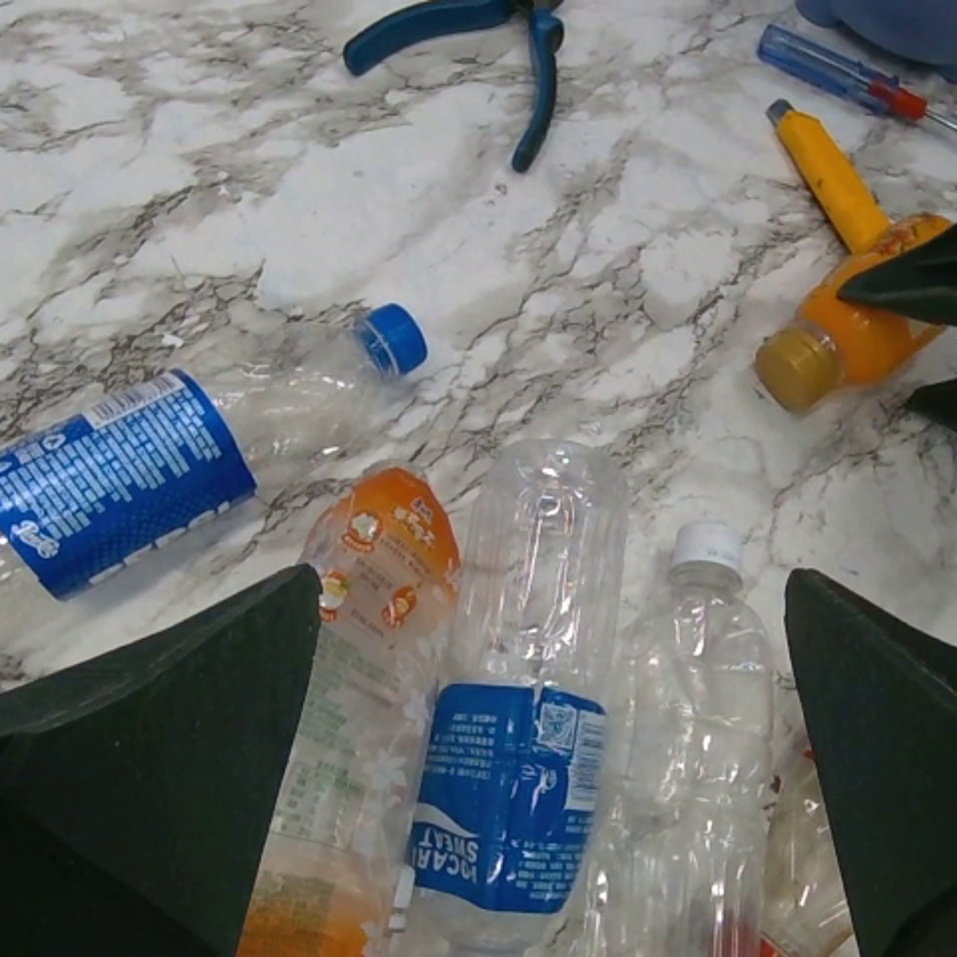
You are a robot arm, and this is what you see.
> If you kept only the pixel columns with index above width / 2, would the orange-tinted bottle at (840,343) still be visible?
yes
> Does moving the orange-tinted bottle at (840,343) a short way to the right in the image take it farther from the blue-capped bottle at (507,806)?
yes
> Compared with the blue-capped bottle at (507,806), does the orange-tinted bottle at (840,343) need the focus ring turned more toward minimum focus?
no
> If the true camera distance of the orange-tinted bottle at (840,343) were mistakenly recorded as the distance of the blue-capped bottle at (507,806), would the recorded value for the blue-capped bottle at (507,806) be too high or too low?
too high
